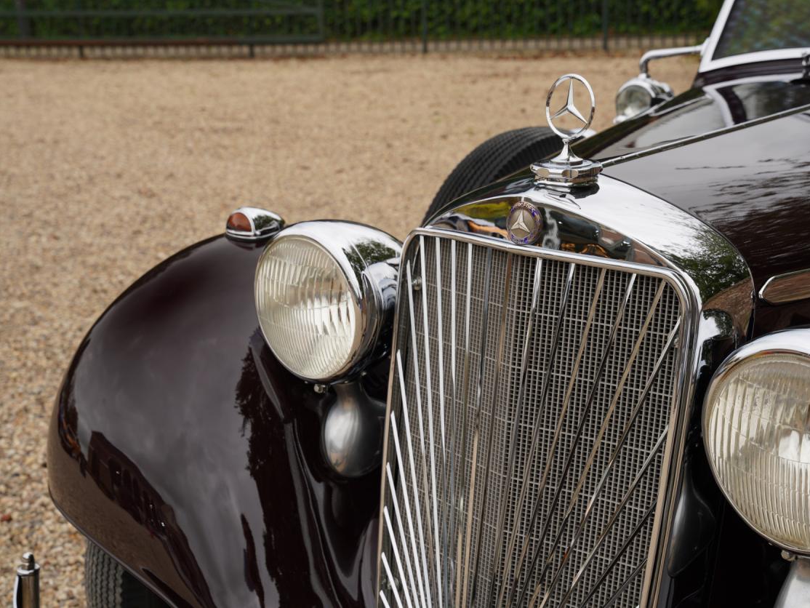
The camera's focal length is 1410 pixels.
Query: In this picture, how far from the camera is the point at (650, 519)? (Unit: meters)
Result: 1.676 m
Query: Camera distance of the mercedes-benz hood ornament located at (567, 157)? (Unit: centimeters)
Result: 177.2 cm
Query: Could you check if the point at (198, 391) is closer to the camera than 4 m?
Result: yes
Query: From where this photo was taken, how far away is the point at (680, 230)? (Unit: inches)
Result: 66.3 in
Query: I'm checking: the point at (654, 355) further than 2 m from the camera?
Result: no
